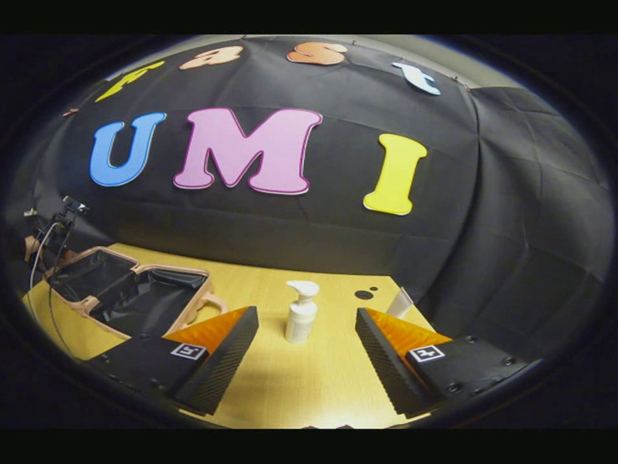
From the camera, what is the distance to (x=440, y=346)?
68 mm

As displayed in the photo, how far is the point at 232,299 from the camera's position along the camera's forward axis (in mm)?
468

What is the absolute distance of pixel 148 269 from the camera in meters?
0.43

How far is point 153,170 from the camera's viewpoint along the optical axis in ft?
1.47

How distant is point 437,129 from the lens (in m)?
0.51

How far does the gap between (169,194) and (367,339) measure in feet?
2.03

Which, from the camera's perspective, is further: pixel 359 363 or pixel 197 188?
pixel 197 188

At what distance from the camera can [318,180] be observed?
52.7cm

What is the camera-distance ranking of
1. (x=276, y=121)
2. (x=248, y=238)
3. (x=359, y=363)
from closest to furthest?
(x=359, y=363)
(x=276, y=121)
(x=248, y=238)

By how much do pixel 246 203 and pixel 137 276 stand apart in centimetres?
38.9

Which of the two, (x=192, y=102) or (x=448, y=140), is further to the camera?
(x=448, y=140)

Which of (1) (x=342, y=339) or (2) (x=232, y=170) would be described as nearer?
(1) (x=342, y=339)

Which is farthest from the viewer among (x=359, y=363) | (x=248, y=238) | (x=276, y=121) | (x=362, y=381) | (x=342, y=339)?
(x=248, y=238)

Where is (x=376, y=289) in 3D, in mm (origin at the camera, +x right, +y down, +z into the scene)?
(218, 209, 608)

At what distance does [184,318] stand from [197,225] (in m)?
0.33

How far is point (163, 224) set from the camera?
20.81 inches

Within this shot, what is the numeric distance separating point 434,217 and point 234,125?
707 mm

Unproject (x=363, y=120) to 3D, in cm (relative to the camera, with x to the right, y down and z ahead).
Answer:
(15.5, -36.1, 48.4)

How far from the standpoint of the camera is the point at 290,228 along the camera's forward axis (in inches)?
22.62

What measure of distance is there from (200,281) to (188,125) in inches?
19.13

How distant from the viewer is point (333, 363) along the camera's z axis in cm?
31.2

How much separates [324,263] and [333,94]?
59.0 centimetres

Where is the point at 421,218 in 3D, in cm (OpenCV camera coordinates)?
(37.8, -5.2, 60.7)
